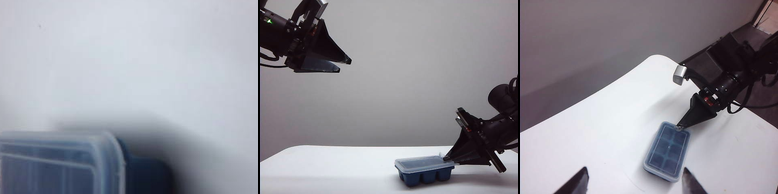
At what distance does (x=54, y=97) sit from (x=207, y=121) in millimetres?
118

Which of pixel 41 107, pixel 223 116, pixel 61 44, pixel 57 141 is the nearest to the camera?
pixel 223 116

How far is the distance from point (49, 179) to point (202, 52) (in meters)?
0.077

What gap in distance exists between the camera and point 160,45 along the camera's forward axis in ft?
0.443

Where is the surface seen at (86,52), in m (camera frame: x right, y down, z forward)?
(-0.021, -0.022, 0.180)

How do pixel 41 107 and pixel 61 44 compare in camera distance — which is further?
pixel 41 107

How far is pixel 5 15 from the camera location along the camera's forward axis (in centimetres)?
27.9

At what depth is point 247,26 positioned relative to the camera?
104 mm

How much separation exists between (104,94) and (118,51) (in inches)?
0.87

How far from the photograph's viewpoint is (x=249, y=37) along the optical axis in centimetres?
10.3

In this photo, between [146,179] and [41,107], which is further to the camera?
[41,107]

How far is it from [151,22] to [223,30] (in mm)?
36

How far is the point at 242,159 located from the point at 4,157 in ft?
0.407

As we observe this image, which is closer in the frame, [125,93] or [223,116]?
[223,116]

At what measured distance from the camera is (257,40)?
0.101 m

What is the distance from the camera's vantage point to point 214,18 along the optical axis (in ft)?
0.374

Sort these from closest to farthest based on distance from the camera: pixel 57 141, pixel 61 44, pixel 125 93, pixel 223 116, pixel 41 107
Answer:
pixel 223 116, pixel 57 141, pixel 125 93, pixel 61 44, pixel 41 107

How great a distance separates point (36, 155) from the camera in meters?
0.148

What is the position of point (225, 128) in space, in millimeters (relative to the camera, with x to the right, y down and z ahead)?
(31, 10, 110)

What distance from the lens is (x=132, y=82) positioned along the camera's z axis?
149mm

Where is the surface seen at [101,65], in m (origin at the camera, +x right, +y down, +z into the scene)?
(-0.013, -0.015, 0.169)

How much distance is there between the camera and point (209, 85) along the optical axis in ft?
0.379
